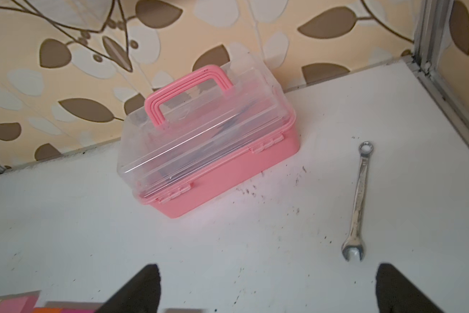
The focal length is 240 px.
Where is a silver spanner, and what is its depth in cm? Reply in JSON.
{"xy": [358, 200], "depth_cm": 33.2}
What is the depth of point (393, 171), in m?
0.34
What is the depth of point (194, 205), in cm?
41.0
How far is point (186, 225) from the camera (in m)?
0.40
